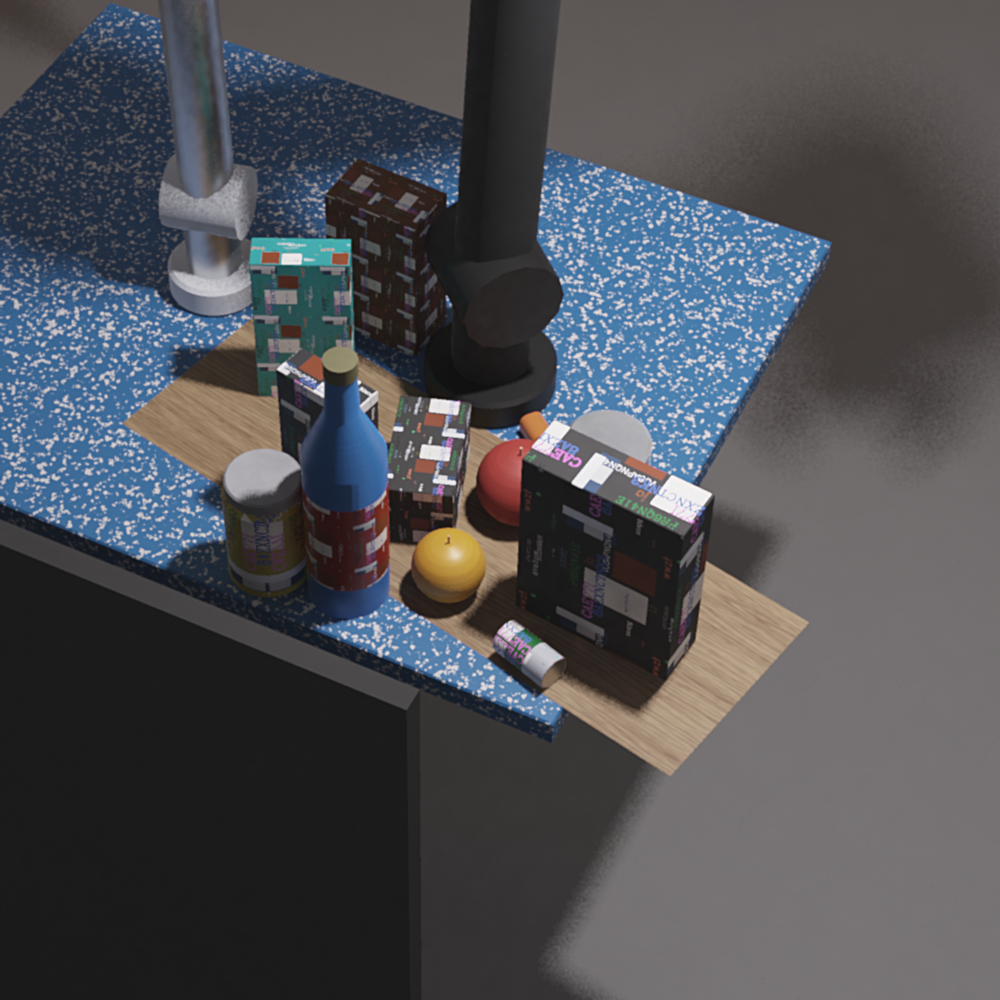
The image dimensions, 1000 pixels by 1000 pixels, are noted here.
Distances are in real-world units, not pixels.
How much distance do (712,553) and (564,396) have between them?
910mm

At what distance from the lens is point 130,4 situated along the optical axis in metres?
4.042

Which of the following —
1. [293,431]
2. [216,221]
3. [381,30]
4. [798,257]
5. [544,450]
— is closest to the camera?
[544,450]

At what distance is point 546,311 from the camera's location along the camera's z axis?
2311 mm

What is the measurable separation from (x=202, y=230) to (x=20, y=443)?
27.6 centimetres

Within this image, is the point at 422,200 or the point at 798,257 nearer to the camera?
the point at 422,200

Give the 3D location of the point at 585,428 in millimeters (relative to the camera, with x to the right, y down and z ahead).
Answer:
(82, -69, 2352)

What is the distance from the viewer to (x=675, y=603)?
211.4 cm

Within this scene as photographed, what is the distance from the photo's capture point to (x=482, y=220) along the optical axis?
2.229 meters

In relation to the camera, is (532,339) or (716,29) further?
(716,29)

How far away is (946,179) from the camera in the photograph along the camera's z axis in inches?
149.61

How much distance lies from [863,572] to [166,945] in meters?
1.420

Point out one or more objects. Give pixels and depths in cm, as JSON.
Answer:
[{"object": "battery", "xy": [529, 654], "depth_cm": 217.7}, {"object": "box", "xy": [299, 301], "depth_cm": 231.8}]

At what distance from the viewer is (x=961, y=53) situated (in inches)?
157.65

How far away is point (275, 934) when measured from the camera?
201.7 centimetres

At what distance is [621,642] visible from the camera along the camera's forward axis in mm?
2197

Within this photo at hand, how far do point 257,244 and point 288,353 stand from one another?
124 millimetres

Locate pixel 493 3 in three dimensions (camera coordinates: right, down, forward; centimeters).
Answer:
(-0.5, -41.7, 205.3)
